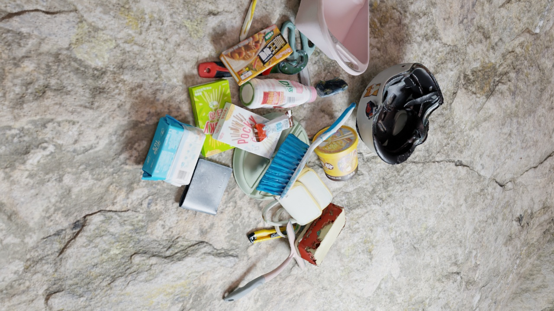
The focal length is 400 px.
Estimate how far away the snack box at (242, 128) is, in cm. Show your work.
Edges: (219, 119), (277, 142)
Actual size ≈ 14.1 cm
Size in the image = √((277 - 219)² + (142 - 119)²) = 62 px
Distance = focal length × actual size / size in the image = 400 × 14.1 / 62 = 91.0 cm
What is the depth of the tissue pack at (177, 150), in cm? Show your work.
Edges: (168, 114), (144, 180)
Actual size ≈ 14.2 cm
Size in the image = √((168 - 144)² + (180 - 114)²) = 70 px
Distance = focal length × actual size / size in the image = 400 × 14.2 / 70 = 81.1 cm
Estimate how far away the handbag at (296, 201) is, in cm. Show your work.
Edges: (267, 223), (317, 173)
Actual size ≈ 18.0 cm
Size in the image = √((317 - 267)² + (223 - 173)²) = 71 px
Distance = focal length × actual size / size in the image = 400 × 18.0 / 71 = 101.4 cm
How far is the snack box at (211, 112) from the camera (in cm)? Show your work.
Edges: (208, 82), (222, 152)
Actual size ≈ 15.5 cm
Size in the image = √((222 - 208)² + (152 - 82)²) = 71 px
Distance = focal length × actual size / size in the image = 400 × 15.5 / 71 = 87.3 cm
